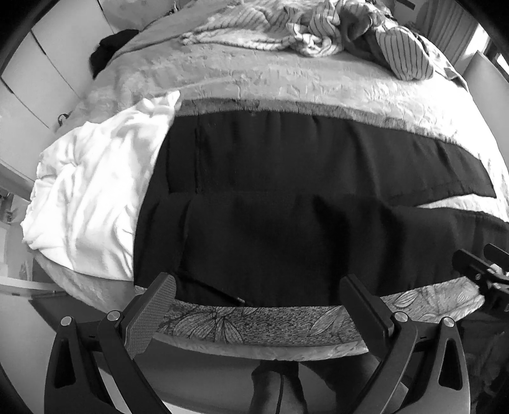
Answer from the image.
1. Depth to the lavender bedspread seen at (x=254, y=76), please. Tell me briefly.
Somewhere near 32.0 cm.
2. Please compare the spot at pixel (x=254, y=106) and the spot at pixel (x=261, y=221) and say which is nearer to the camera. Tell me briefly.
The spot at pixel (x=261, y=221) sits closer.
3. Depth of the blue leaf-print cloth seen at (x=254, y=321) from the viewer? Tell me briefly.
About 18.9 cm from the camera.
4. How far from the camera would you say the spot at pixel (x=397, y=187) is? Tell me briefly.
It's roughly 24.0 cm from the lens.
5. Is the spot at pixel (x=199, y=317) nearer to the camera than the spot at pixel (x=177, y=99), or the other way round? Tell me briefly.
The spot at pixel (x=199, y=317) is in front.
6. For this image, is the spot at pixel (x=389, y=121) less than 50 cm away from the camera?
yes
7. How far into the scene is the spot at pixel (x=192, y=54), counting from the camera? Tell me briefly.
About 38.6 cm from the camera.
